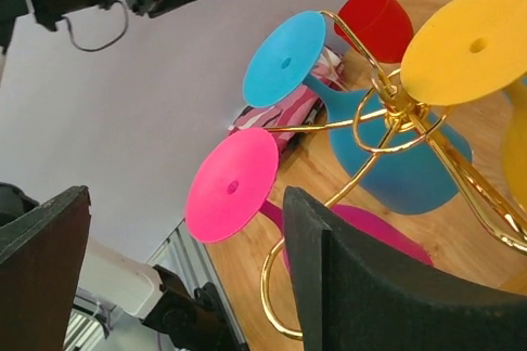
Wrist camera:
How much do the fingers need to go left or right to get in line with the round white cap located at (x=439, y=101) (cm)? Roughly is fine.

No round white cap in view

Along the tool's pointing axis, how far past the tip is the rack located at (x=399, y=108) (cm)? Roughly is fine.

Approximately 8 centimetres

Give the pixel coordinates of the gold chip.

Not visible

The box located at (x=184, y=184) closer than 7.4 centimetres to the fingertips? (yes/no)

Not in view

